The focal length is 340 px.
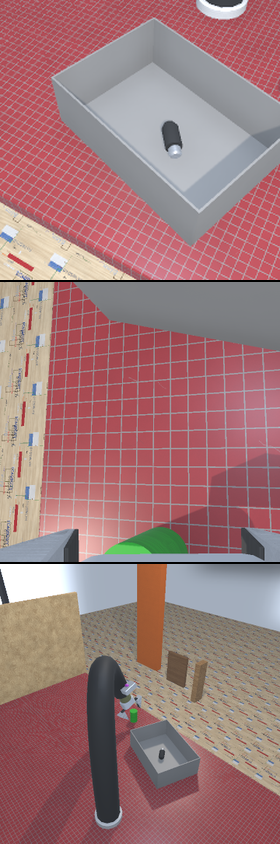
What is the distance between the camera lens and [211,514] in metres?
0.215

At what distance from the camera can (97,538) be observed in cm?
23.8

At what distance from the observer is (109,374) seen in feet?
0.839

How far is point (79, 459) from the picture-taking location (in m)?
0.253

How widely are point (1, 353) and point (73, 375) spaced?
132.4 centimetres

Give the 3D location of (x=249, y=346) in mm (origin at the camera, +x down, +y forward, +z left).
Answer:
(-50, 223, -73)

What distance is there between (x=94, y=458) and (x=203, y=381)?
97mm

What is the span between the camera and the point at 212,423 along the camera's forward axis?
0.224 m

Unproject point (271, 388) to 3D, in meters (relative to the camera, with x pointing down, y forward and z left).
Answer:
(-0.021, 0.215, -0.083)

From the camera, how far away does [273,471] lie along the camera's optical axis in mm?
207

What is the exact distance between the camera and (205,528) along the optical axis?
21.5 cm

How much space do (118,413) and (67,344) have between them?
76mm

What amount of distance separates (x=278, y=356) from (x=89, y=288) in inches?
5.09

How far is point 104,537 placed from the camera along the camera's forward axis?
23.6 centimetres

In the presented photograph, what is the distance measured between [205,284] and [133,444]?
118 mm

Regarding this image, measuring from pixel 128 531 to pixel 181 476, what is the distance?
2.09 inches

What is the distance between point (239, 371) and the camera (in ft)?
0.732

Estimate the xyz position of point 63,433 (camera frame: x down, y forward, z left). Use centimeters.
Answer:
(0.9, 26.1, 6.0)
